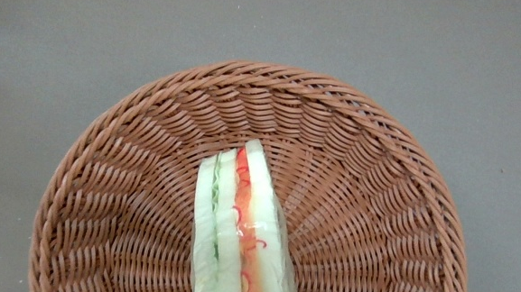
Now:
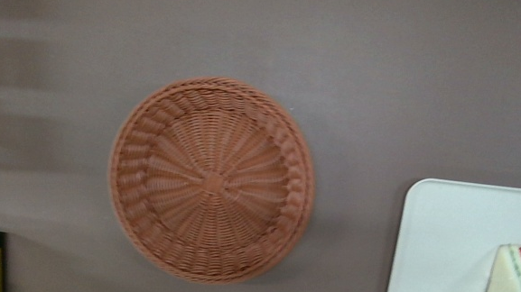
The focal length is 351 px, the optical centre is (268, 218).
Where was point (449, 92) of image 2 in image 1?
out of view
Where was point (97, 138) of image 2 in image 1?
[45, 131]
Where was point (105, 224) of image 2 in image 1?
out of view
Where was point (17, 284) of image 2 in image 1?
out of view
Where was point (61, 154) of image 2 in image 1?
out of view
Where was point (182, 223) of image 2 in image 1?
out of view
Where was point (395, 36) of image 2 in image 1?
out of view
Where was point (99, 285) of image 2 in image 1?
out of view
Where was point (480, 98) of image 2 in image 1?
out of view
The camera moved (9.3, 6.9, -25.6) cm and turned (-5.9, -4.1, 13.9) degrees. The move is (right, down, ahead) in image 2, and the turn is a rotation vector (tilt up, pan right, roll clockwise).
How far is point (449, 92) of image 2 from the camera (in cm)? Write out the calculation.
Match in image 1: out of view, so can't triangulate
Depth ≈ 50.3 cm
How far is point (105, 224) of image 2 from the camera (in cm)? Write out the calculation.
Match in image 1: out of view, so can't triangulate
Depth ≈ 57.2 cm
